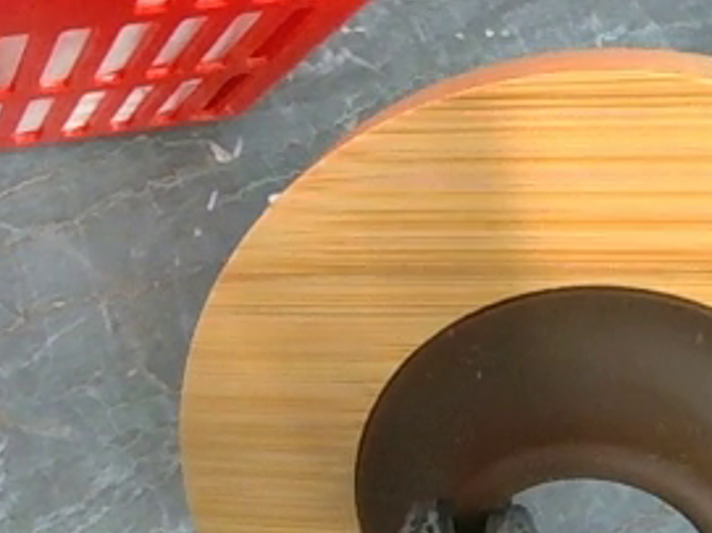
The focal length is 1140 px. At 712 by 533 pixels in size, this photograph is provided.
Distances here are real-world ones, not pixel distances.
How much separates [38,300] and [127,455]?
2.24 inches

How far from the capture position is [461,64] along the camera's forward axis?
455 mm

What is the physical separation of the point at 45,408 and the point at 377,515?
236mm

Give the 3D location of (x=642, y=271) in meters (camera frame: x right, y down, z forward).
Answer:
(0.034, 0.001, 0.133)

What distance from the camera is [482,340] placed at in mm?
141

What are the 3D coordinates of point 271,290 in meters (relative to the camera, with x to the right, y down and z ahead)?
(-0.010, 0.003, 0.148)

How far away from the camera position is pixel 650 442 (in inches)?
5.16

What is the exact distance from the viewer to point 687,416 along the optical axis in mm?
131

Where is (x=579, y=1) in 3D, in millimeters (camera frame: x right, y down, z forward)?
(95, -111, 483)

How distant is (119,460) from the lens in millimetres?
369

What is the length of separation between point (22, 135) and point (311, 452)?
0.792ft

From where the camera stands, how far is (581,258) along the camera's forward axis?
0.443 ft

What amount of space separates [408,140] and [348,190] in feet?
0.033

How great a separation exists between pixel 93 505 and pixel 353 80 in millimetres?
182

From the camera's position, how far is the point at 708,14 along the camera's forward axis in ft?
1.661

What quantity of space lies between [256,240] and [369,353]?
2.0 cm

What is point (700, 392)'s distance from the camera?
131 mm

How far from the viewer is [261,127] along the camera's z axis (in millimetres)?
419
